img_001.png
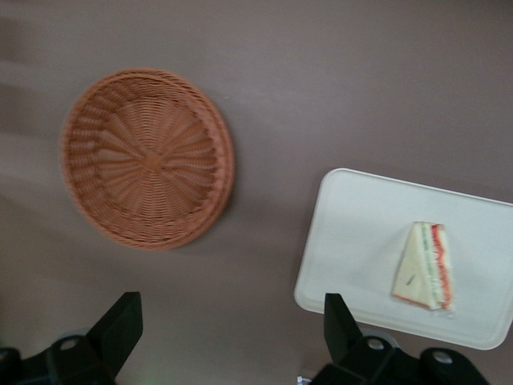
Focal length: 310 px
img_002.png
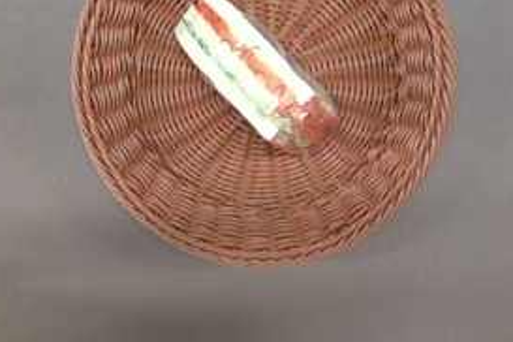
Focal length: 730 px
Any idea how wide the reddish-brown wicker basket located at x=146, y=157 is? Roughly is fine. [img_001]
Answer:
29 centimetres.
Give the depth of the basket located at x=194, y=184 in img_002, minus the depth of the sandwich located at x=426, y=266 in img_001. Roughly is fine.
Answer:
8 centimetres.
